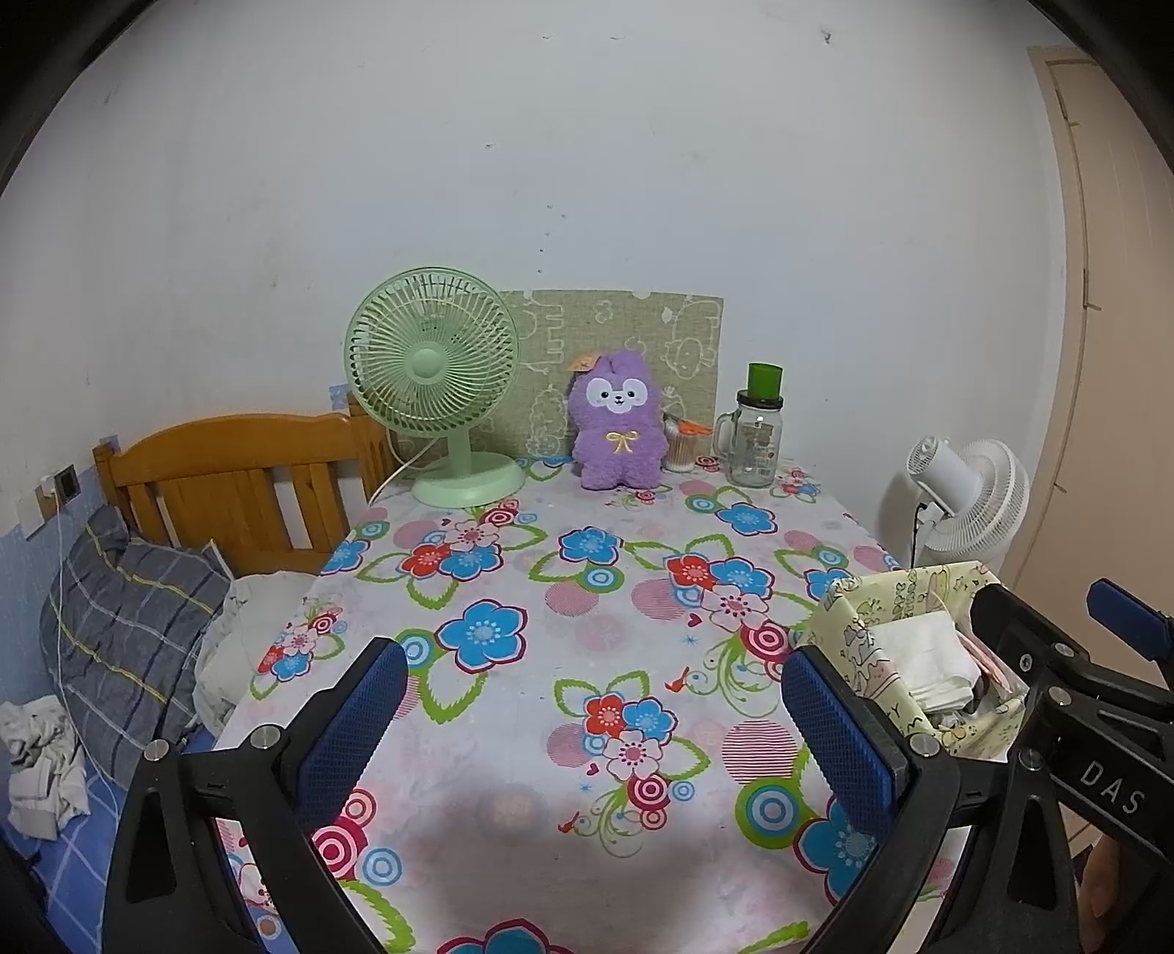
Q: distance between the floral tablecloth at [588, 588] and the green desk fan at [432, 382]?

11.5 inches

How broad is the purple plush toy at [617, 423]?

5.1 inches

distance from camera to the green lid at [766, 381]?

23.8 inches

